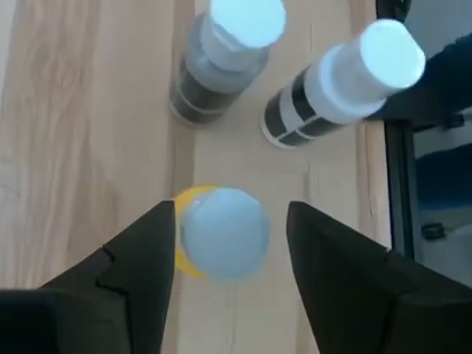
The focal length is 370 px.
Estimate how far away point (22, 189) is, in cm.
19.2
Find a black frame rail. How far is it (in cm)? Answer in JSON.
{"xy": [398, 148], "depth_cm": 24.5}
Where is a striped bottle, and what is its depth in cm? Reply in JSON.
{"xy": [343, 81], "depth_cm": 15.1}
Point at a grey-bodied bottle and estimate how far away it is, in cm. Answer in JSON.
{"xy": [226, 47], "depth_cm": 12.9}
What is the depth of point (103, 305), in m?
0.044
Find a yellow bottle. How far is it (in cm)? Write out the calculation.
Position in the image: (220, 235)
Endpoints: (222, 188), (222, 280)
Size in the image = 280 - 188 = 92 px
Physical size ≈ 2.6 cm
Depth = focal length · physical size / size in the image = 370 · 2.6 / 92 = 10.5 cm
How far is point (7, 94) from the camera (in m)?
0.199
